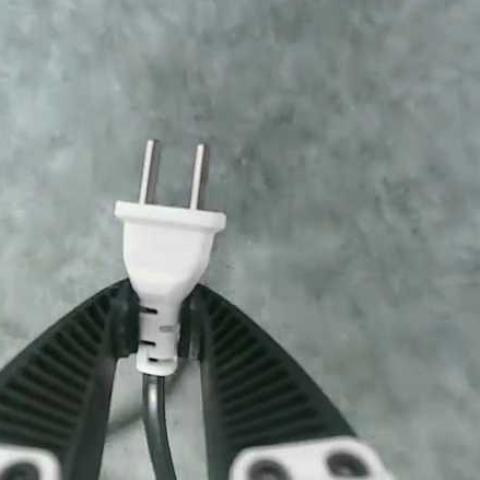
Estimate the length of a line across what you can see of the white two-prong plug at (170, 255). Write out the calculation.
Physical size ≈ 2.1 cm
Endpoints: (124, 263), (211, 249)
Size in the image = √((211 − 124)² + (263 − 249)²) = 88 px
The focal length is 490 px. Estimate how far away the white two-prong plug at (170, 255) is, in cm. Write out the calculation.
Distance = focal length × physical size ÷ size in the image = 490 × 2.1 ÷ 88 = 11.7 cm
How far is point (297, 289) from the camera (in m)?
0.142
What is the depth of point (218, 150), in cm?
13.7
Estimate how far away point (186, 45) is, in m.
0.133
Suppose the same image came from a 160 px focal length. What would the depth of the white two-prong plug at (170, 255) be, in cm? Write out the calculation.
Distance = focal length × physical size ÷ size in the image = 160 × 2.1 ÷ 88 = 3.8 cm
